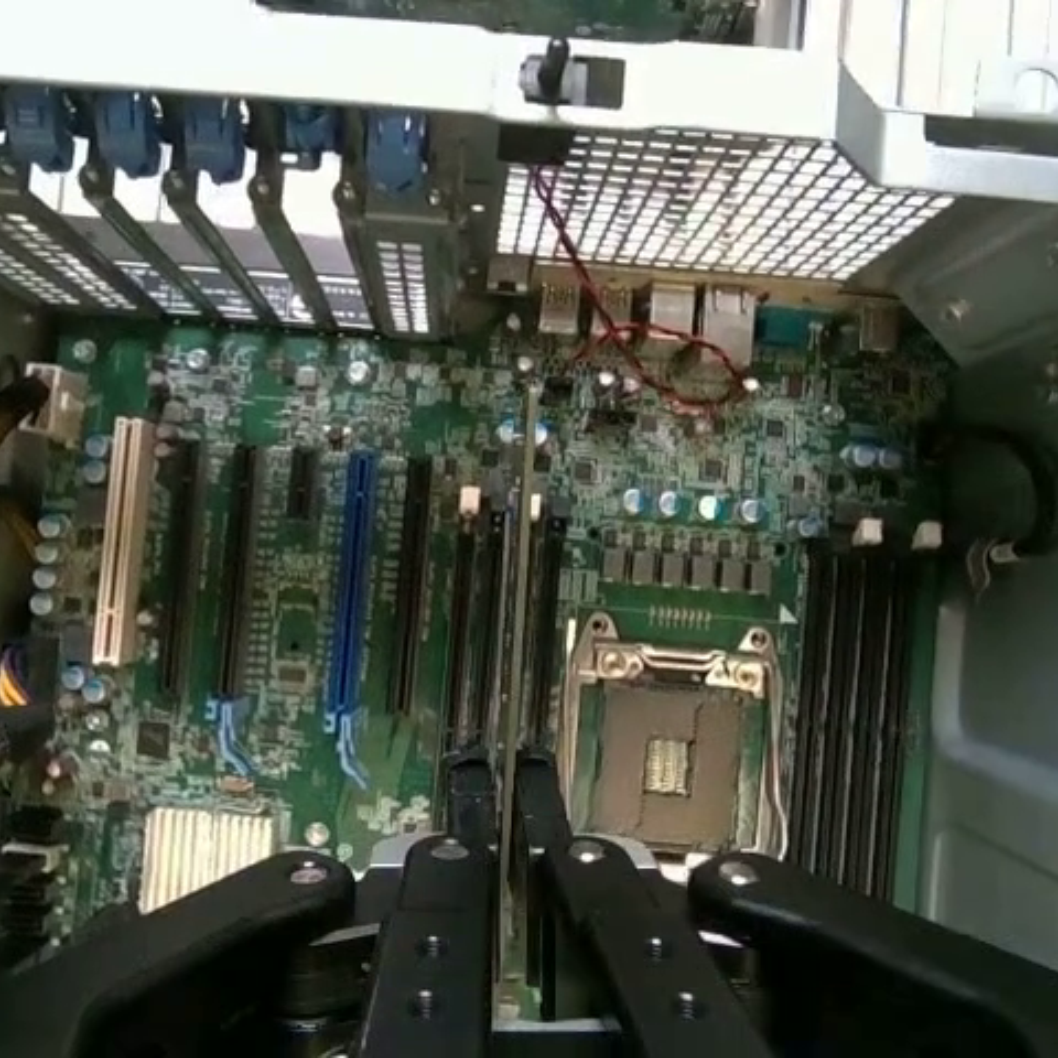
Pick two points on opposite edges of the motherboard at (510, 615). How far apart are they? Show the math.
True span ≈ 27.5 cm
Edges: (33, 630), (804, 607)
Span in pixels = √((804 − 33)² + (630 − 607)²) = 771 px
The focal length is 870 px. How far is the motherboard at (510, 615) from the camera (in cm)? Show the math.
Distance = focal length × true span / span in pixels = 870 × 27.5 / 771 = 31.0 cm
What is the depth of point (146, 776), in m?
0.31
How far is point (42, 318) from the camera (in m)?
0.31
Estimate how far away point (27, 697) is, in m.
0.27
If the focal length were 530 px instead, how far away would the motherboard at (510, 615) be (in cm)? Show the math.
Distance = focal length × true span / span in pixels = 530 × 27.5 / 771 = 18.9 cm
